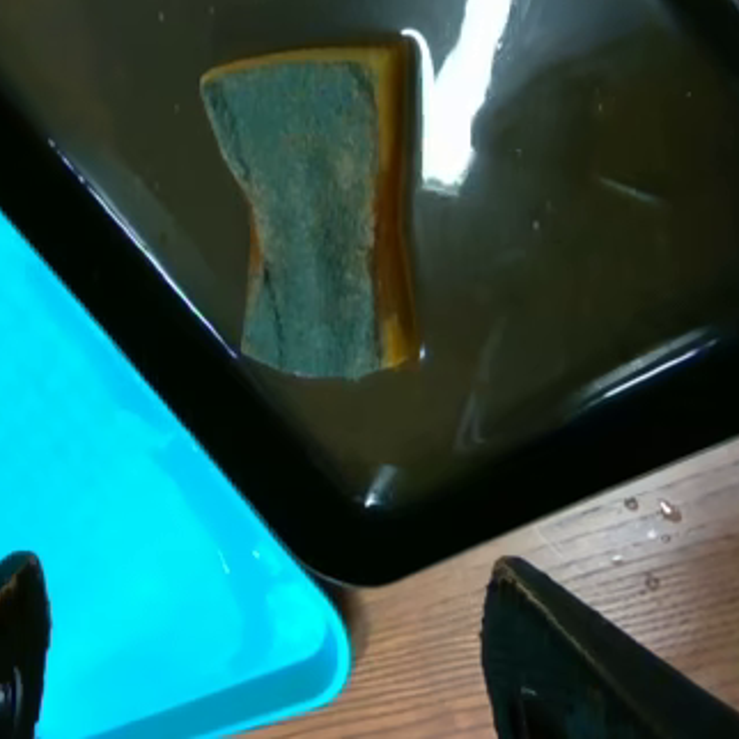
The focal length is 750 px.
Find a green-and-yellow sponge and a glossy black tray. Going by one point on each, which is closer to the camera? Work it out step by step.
Green-and-yellow sponge: pixel (317, 203), depth ≈ 21.1 cm
Glossy black tray: pixel (728, 187), depth ≈ 18.7 cm
Comparison: 18.7 < 21.1
Closer to the camera: glossy black tray
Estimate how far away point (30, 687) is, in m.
0.089
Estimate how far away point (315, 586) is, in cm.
29.2
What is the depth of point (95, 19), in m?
0.240
